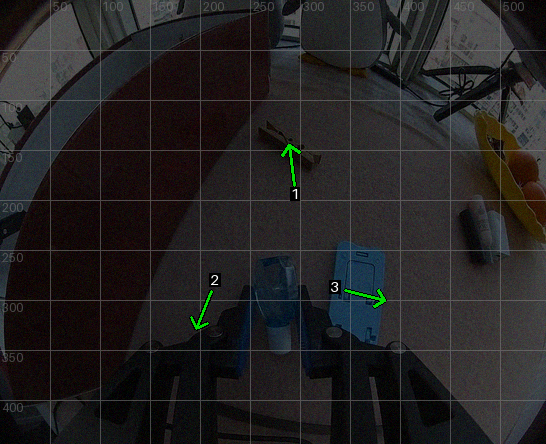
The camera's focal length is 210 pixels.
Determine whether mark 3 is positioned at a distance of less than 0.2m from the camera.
Yes
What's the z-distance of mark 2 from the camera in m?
~0.12m
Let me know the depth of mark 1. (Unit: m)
~0.15m
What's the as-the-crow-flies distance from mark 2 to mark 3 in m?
~0.13m
